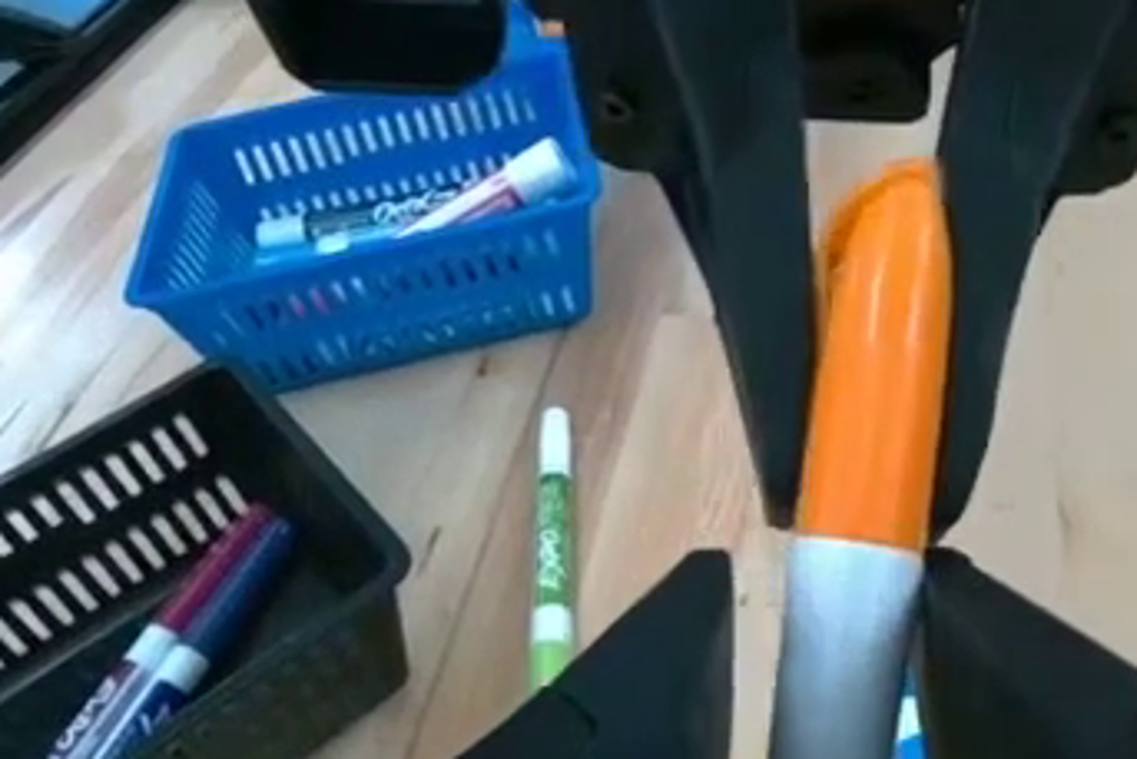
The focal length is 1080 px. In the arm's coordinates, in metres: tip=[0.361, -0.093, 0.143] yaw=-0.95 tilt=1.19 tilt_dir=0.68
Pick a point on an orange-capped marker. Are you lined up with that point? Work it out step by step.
Orange-capped marker: at (860, 541)
Spot straight below the gripper: (828, 605)
Gap right in the picture ≈ 0.004 m
Gap up in the picture ≈ -0.003 m
Picture right, in the arm's axes = (cos(yaw), sin(yaw)) = (cos(-0.95), sin(-0.95)) = (0.582, -0.813)
Picture up, in the arm's axes = (-sin(yaw), cos(yaw)) = (0.813, 0.582)
Move = gap right * picture right + gap up * picture up = 0.004 * (0.582, -0.813) + (-0.003) * (0.813, 0.582) = (0.000, -0.005) m
New position = tip + move = (0.361, -0.093) + (0.000, -0.005) = (0.361, -0.098) m
Length of the move = sqrt(0.000^2 + (-0.005)^2) = 0.005 m
Lined up (within 0.02 m)? 0.005 < 0.02, so yes
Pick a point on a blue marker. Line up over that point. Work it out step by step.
Blue marker: at (233, 604)
Spot straight below the gripper: (828, 605)
Gap right in the picture ≈ -0.170 m
Gap up in the picture ≈ 0.120 m
Picture right, in the arm's axes = (cos(yaw), sin(yaw)) = (cos(-0.95), sin(-0.95)) = (0.582, -0.813)
Picture up, in the arm's axes = (-sin(yaw), cos(yaw)) = (0.813, 0.582)
Move = gap right * picture right + gap up * picture up = -0.170 * (0.582, -0.813) + 0.120 * (0.813, 0.582) = (-0.001, 0.208) m
New position = tip + move = (0.361, -0.093) + (-0.001, 0.208) = (0.360, 0.115) m
Length of the move = sqrt((-0.001)^2 + 0.208^2) = 0.208 m
Lined up already (within 0.02 m)? 0.208 >= 0.02, so no
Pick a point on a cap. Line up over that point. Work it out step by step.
Cap: at (558, 435)
Spot straight below the gripper: (828, 605)
Gap right in the picture ≈ -0.083 m
Gap up in the picture ≈ 0.176 m
Picture right, in the arm's axes = (cos(yaw), sin(yaw)) = (cos(-0.95), sin(-0.95)) = (0.582, -0.813)
Picture up, in the arm's axes = (-sin(yaw), cos(yaw)) = (0.813, 0.582)
Move = gap right * picture right + gap up * picture up = -0.083 * (0.582, -0.813) + 0.176 * (0.813, 0.582) = (0.095, 0.170) m
New position = tip + move = (0.361, -0.093) + (0.095, 0.170) = (0.456, 0.077) m
Length of the move = sqrt(0.095^2 + 0.170^2) = 0.195 m
Lined up already (within 0.02 m)? 0.195 >= 0.02, so no
